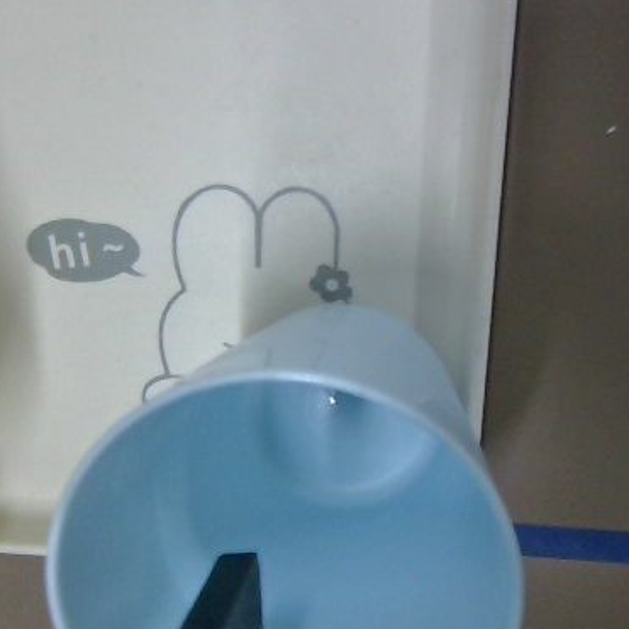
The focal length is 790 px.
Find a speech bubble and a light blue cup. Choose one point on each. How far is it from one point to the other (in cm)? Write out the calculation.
Speech bubble: pixel (75, 250), depth ≈ 19.9 cm
Light blue cup: pixel (319, 450), depth ≈ 20.8 cm
Difference in the image plane ≈ 8.0 cm
Depth difference = 20.8 - 19.9 = 0.9 cm
Distance = √(difference in the image plane² + depth difference²) = √(8.0² + 0.9²) = 8.1 cm
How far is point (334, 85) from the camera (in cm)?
18.8
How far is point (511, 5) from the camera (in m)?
0.182
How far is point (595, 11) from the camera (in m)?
0.186
